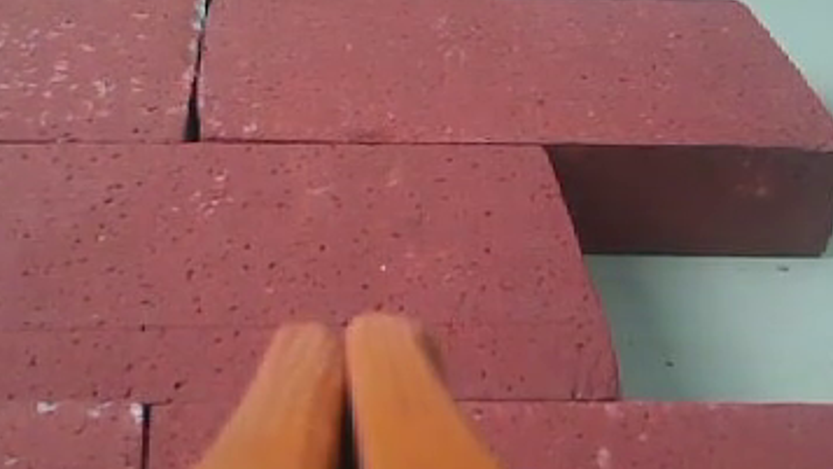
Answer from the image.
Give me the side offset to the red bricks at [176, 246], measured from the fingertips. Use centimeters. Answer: For the red bricks at [176, 246]: 5.2 cm to the left.
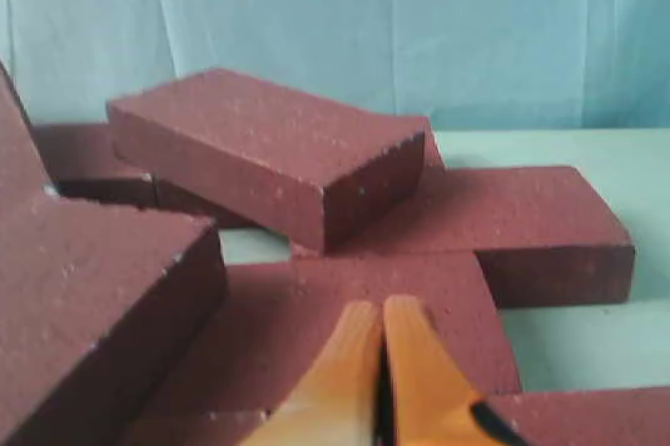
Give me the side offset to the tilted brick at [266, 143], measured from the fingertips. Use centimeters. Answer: For the tilted brick at [266, 143]: 8.2 cm to the left.
